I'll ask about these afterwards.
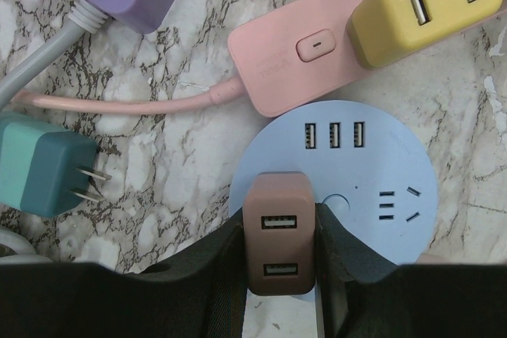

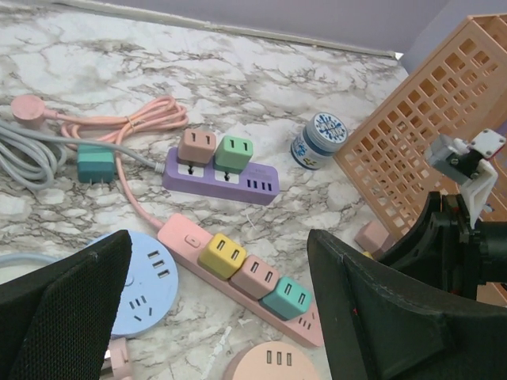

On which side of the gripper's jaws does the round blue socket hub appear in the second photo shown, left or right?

Left.

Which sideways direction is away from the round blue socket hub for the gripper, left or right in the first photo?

Left.

